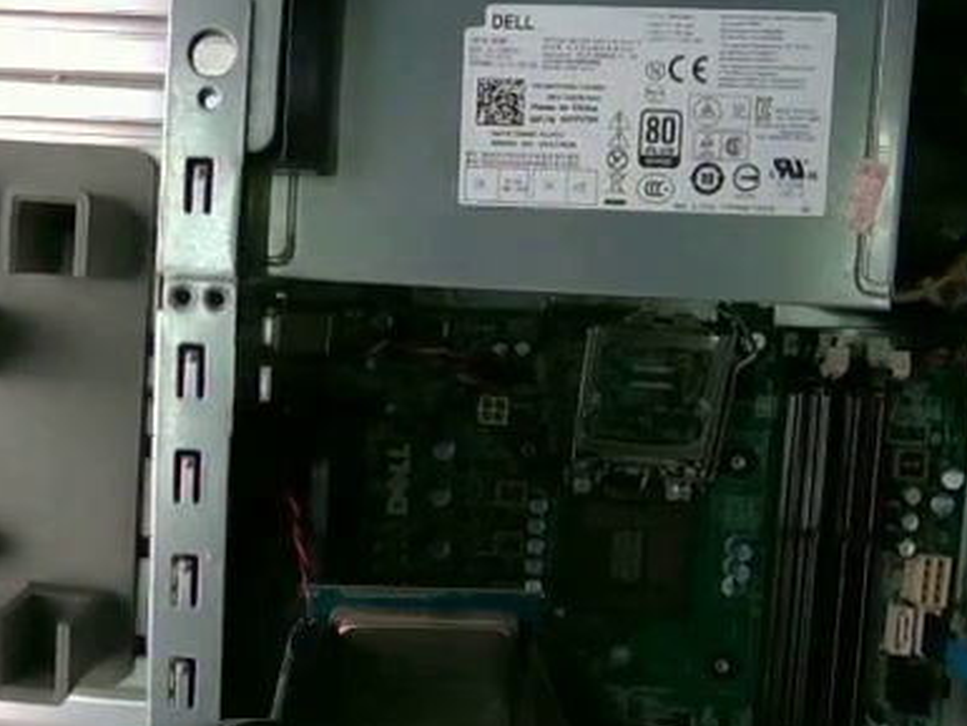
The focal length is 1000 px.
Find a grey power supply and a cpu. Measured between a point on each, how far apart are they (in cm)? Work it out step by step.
Grey power supply: pixel (624, 111), depth: about 21.1 cm
Cpu: pixel (420, 712), depth: about 15.7 cm
Gap across the image: about 11.7 cm
Depth gap = 21.1 - 15.7 = 5.4 cm
Distance = sqrt(gap across the image^2 + depth gap^2) = sqrt(11.7^2 + 5.4^2) = 12.9 cm
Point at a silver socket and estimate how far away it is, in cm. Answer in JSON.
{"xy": [661, 395], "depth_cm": 35.5}
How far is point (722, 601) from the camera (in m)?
0.359
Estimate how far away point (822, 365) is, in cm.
33.9
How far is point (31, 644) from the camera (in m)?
0.364
